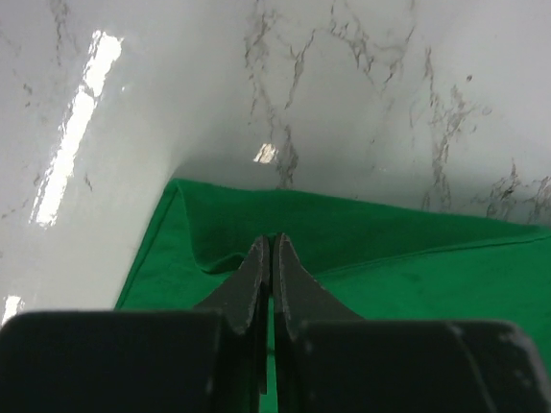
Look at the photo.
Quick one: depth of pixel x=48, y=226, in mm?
181 millimetres or so.
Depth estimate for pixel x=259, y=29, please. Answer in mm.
Roughly 164 millimetres.
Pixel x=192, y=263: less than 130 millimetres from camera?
No.
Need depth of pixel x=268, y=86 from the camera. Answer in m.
Its depth is about 0.177 metres.
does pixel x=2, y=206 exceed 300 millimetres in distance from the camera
No.
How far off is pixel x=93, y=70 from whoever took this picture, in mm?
Roughly 155 millimetres from the viewpoint.
